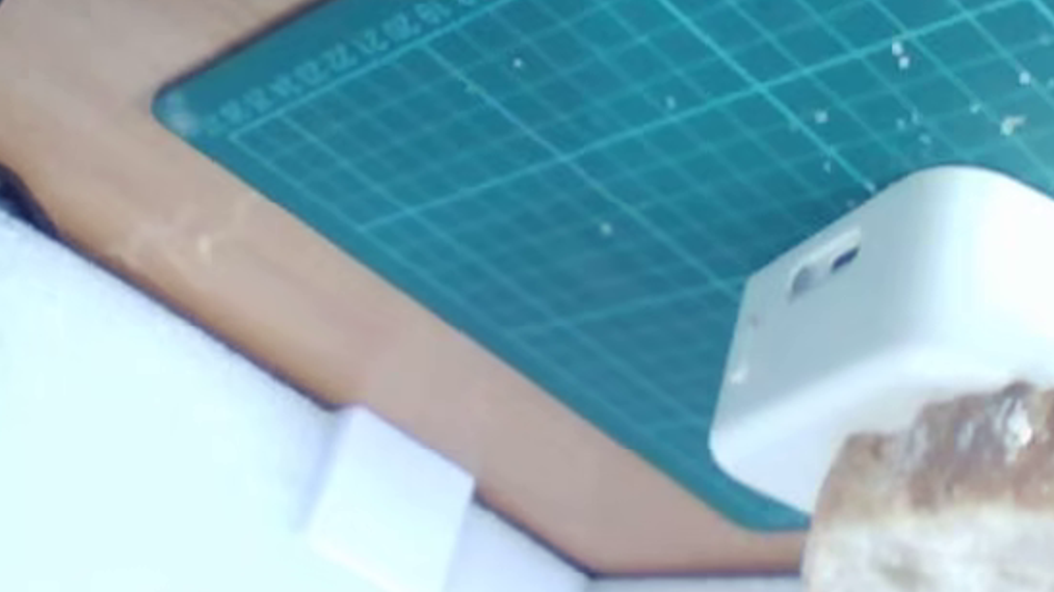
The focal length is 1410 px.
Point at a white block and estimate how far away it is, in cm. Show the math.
Position in the image: (388, 515)
Endpoints: (352, 569), (421, 446)
Apparent size = sqrt((421 - 352)**2 + (569 - 446)**2) = 141 px
Real size ~ 6.5 cm
Distance from the camera = focal length * real size / apparent size = 1410 * 6.5 / 141 = 65.0 cm
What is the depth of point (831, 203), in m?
0.406
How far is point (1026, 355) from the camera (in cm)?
34.8
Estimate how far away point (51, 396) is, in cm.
59.5
